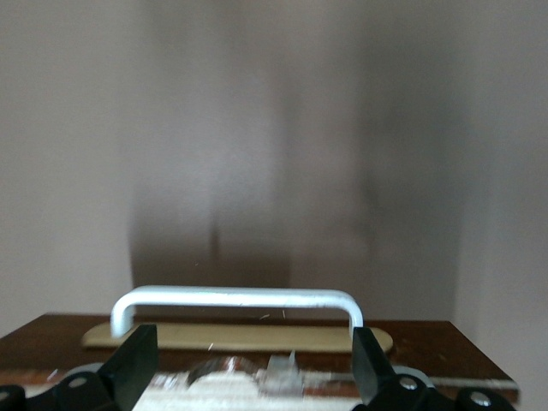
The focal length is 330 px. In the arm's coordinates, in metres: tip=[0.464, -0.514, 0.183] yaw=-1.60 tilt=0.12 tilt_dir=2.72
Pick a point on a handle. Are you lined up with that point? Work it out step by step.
Handle: pixel (235, 302)
Going straight down, the gripper lands at: (275, 231)
Gap right in the image ~ -0.020 m
Gap up in the image ~ -0.013 m
Image right, in the arm's axes = (cos(yaw), sin(yaw)) = (cos(-1.60), sin(-1.60)) = (-0.029, -1.000)
Image up, in the arm's axes = (-sin(yaw), cos(yaw)) = (1.000, -0.029)
Move = gap right * image right + gap up * image up = -0.020 * (-0.029, -1.000) + (-0.013) * (1.000, -0.029) = (-0.012, 0.020) m
Goal = tip + move = (0.464, -0.514) + (-0.012, 0.020) = (0.452, -0.494) m
Length of the move = sqrt((-0.012)**2 + 0.020**2) = 0.023 m
Lined up (within 0.02 m)? 0.023 >= 0.02, so no
